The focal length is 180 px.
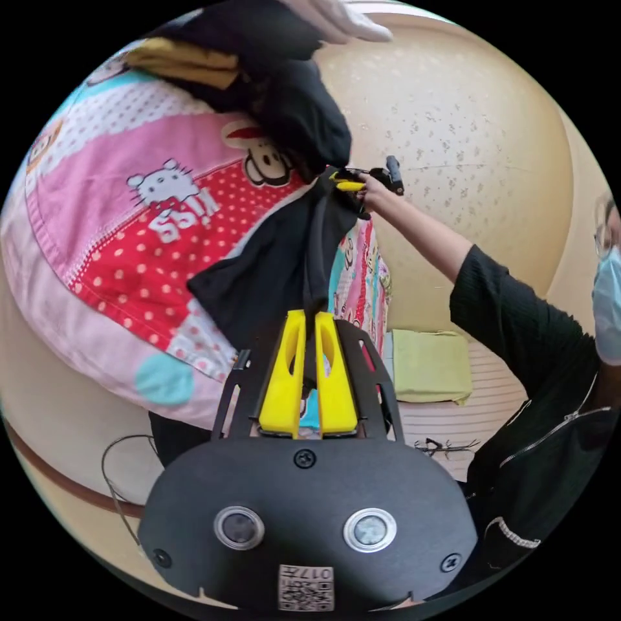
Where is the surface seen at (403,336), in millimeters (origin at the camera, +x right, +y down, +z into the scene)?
(1184, 242, 2217)

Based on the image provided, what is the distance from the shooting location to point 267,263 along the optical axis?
0.260 meters

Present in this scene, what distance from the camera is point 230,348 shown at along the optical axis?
189 millimetres

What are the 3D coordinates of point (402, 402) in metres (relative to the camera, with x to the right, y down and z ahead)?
(1.118, 1.066, 1.989)

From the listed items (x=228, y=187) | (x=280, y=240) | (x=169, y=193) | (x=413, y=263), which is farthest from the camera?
(x=413, y=263)

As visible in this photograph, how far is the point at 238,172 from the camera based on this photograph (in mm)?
213

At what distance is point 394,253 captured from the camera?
58.77 inches

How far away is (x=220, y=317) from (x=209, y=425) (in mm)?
134

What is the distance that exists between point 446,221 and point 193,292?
167.9 cm

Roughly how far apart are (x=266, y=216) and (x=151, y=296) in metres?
0.218

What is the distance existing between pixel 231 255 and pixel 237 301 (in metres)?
0.058

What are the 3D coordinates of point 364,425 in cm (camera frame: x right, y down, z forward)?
(2.0, 4.1, 6.1)

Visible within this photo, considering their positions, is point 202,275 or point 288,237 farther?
point 288,237

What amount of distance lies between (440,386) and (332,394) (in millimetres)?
2350

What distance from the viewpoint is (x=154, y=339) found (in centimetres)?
11.9

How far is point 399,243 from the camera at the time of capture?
1399 mm

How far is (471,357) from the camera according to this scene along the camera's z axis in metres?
1.958

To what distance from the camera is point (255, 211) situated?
0.802ft

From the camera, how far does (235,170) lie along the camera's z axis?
0.682 feet

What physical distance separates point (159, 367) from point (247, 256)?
16.3 centimetres

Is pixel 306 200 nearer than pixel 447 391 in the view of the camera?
Yes

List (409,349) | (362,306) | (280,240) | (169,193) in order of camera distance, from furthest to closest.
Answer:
(409,349) → (362,306) → (280,240) → (169,193)

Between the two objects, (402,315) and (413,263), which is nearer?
(413,263)
